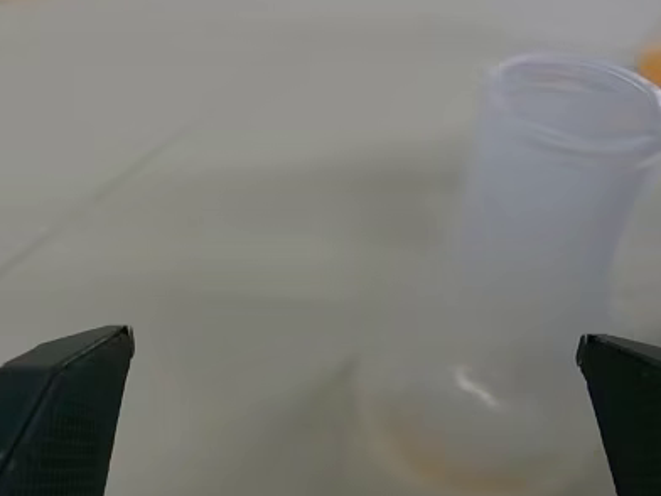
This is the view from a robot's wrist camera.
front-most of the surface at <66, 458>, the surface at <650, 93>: The surface at <66, 458>
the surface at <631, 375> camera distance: 87 millimetres
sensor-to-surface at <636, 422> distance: 84 millimetres
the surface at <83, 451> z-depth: 75 millimetres
